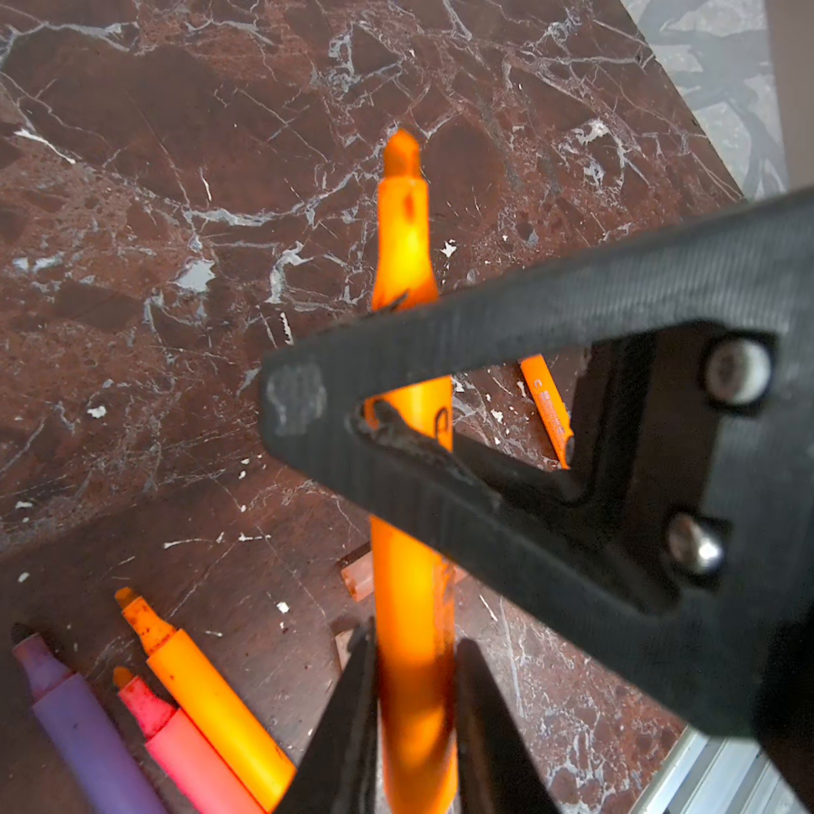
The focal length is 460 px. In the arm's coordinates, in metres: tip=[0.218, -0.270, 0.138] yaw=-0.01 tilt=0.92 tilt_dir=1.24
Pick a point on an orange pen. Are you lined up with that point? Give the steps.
Orange pen: at (182, 668)
Spot straight below the gripper: (414, 669)
Offset right in the image ≈ -0.045 m
Offset up in the image ≈ -0.008 m
Image right, in the arm's axes = (cos(yaw), sin(yaw)) = (cos(-0.01), sin(-0.01)) = (1.000, -0.010)
Image up, in the arm's axes = (-sin(yaw), cos(yaw)) = (0.010, 1.000)
Move = offset right × image right + offset up × image up = -0.045 × (1.000, -0.010) + (-0.008) × (0.010, 1.000) = (-0.045, -0.008) m
Goal = tip + move = (0.218, -0.270) + (-0.045, -0.008) = (0.173, -0.278) m
Distance to move = √((-0.045)² + (-0.008)²) = 0.046 m
Lined up (within 0.02 m)? 0.046 ≥ 0.02, so no
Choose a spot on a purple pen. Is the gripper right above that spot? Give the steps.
Purple pen: at (83, 733)
Spot straight below the gripper: (414, 669)
Offset right in the image ≈ -0.074 m
Offset up in the image ≈ -0.027 m
Image right, in the arm's axes = (cos(yaw), sin(yaw)) = (cos(-0.01), sin(-0.01)) = (1.000, -0.010)
Image up, in the arm's axes = (-sin(yaw), cos(yaw)) = (0.010, 1.000)
Move = offset right × image right + offset up × image up = -0.074 × (1.000, -0.010) + (-0.027) × (0.010, 1.000) = (-0.074, -0.026) m
Goal = tip + move = (0.218, -0.270) + (-0.074, -0.026) = (0.144, -0.296) m
Distance to move = √((-0.074)² + (-0.026)²) = 0.078 m
Lined up (within 0.02 m)? 0.078 ≥ 0.02, so no
